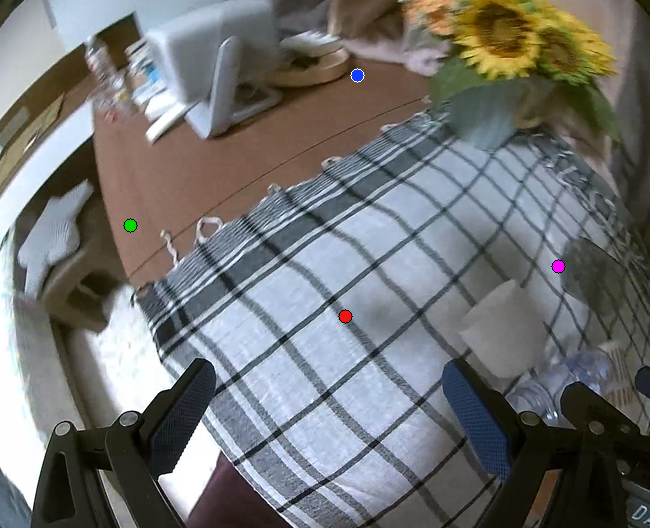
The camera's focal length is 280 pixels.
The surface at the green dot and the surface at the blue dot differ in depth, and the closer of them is the surface at the green dot.
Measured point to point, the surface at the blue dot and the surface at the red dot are 44.7 cm apart.
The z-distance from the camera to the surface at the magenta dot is 25.6 cm.
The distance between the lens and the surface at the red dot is 23.5 cm.
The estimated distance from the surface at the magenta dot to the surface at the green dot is 54.4 cm.
